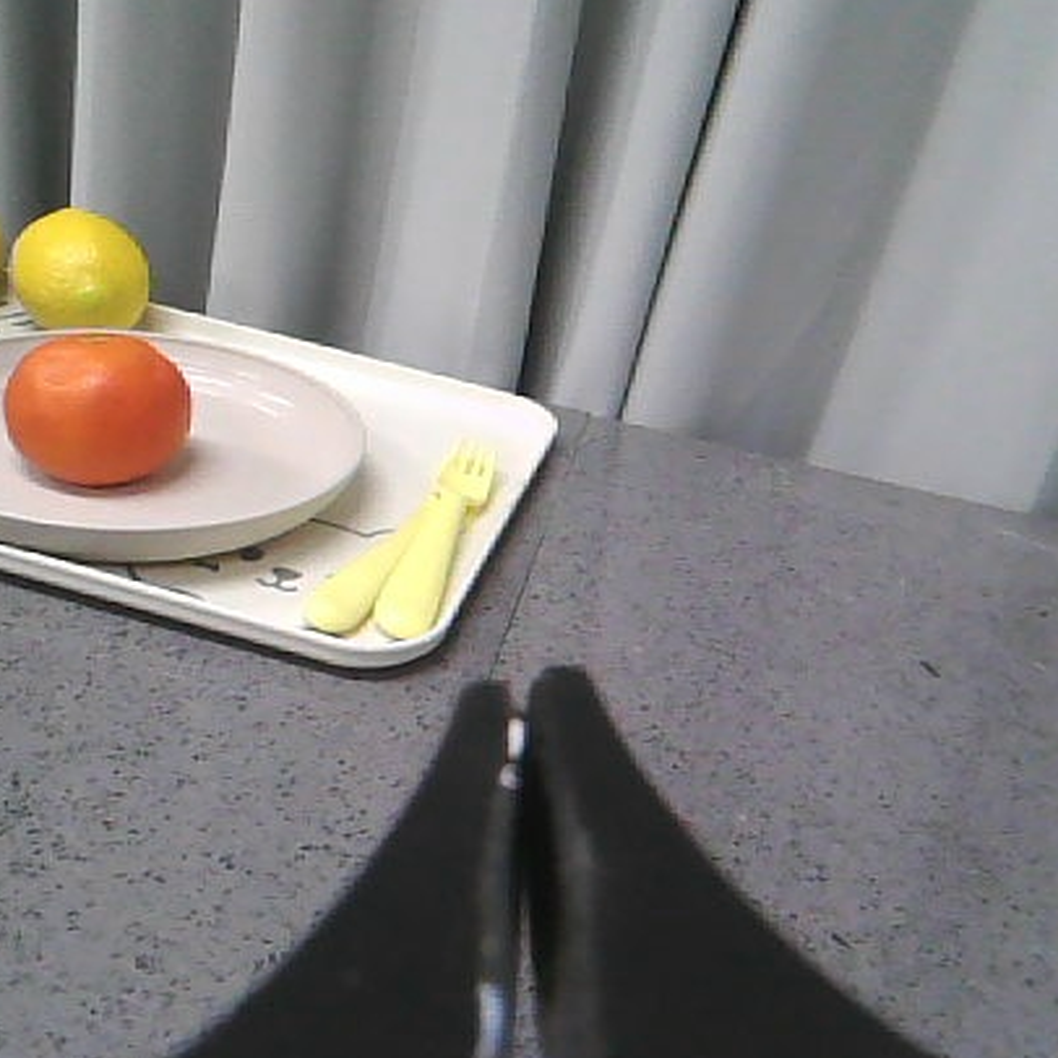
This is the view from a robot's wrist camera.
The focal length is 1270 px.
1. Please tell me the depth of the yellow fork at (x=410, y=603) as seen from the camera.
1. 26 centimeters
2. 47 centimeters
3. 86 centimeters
2
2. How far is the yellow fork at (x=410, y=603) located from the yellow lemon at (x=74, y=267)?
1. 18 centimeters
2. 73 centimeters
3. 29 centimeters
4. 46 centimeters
3
